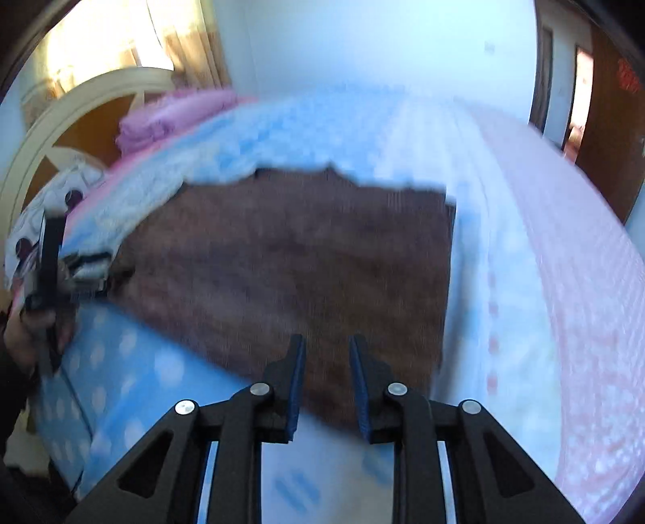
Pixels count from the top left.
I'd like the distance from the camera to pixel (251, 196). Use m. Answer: approximately 0.298 meters
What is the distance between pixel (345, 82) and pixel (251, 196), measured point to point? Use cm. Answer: approximately 198.3 centimeters
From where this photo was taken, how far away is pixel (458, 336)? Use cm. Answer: approximately 15.7 centimeters
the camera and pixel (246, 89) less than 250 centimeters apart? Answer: yes
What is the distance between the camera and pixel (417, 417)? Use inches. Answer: approximately 2.4 inches
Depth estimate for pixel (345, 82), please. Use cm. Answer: approximately 157.1 centimeters
